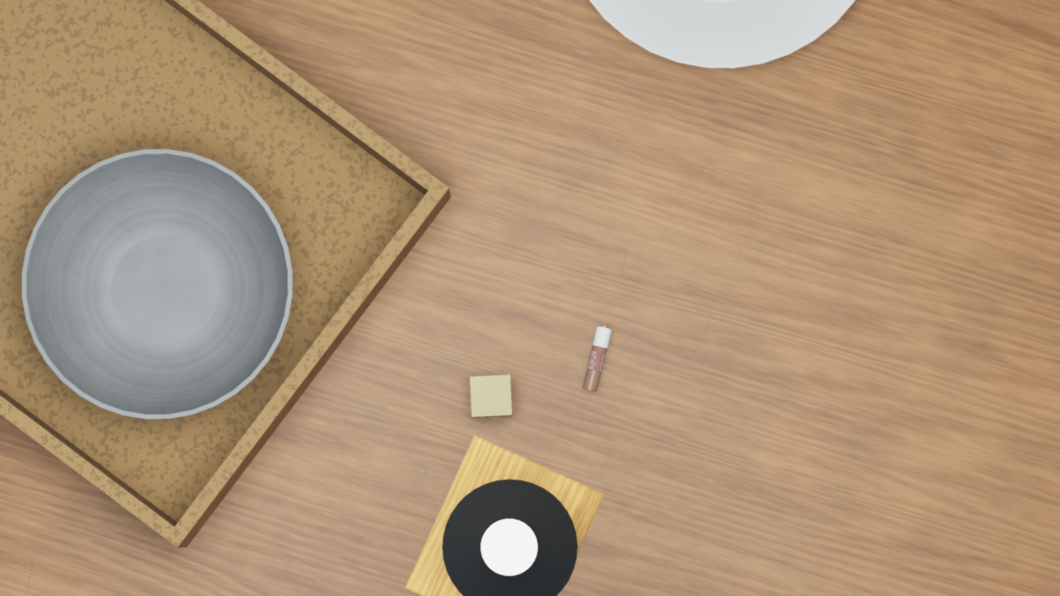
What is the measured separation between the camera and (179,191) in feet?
8.931

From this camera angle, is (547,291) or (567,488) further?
(547,291)

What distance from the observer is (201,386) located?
270.6cm

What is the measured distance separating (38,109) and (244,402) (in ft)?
0.809

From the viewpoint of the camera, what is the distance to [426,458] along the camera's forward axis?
2.736 meters

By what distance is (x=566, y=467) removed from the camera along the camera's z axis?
2736mm

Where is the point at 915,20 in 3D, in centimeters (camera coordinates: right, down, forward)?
(26.5, -19.1, 275.5)

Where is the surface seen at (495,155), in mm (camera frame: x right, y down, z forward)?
(-24, -98, 2749)

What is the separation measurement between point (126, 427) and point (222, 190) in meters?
0.177

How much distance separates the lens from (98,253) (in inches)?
107.60

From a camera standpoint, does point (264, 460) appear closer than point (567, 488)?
No

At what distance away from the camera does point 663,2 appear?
2.747m

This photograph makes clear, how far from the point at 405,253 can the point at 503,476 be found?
328 millimetres

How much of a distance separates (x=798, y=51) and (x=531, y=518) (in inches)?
25.60

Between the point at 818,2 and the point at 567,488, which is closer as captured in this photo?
the point at 567,488

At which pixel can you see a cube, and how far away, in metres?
(491, 396), 2.712 metres

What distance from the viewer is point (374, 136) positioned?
267.4 centimetres

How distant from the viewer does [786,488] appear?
2.735 meters

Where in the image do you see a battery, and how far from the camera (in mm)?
(597, 358), 2730 mm
